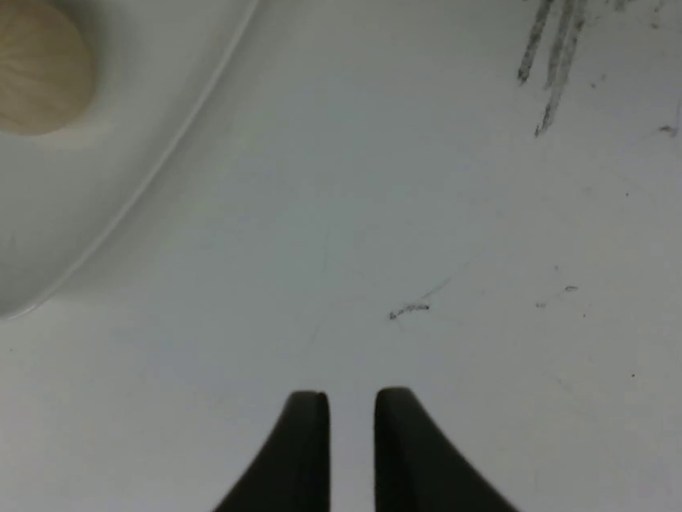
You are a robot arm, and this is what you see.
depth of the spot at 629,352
In this image, the depth of the spot at 629,352 is roughly 289 mm.
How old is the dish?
The photo doesn't show how old the dish is, so I can't tell.
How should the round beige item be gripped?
Grip it gently from its sides, as it may be soft and could get squashed.
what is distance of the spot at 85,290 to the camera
By my estimate, the spot at 85,290 is 306 mm from the camera.
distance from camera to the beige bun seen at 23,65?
Along the camera's viewing axis, the beige bun seen at 23,65 is 268 mm out.
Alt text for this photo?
A beige, bun-like item in a pale round dish on a scuffed white surface, with two dark gripper fingers at the bottom edge.
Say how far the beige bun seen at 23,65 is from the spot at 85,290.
Taking depth into account, the beige bun seen at 23,65 and the spot at 85,290 are 93 mm apart.
